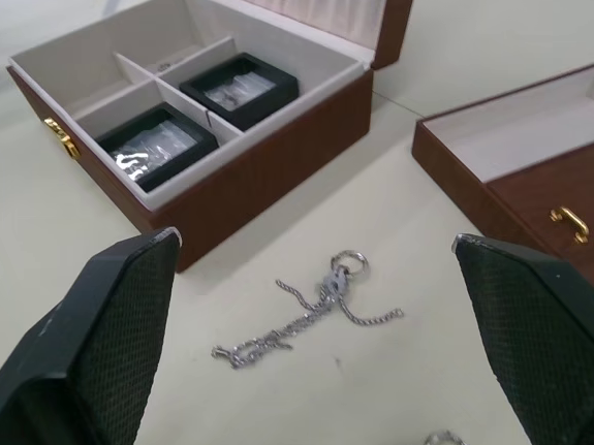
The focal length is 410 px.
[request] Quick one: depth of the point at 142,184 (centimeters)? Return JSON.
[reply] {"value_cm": 24.6}
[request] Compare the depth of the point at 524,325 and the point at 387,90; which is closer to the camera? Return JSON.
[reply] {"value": "point at 524,325"}
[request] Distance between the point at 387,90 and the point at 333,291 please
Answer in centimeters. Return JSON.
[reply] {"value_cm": 19.5}
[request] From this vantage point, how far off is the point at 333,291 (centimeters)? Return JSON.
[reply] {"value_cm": 20.7}
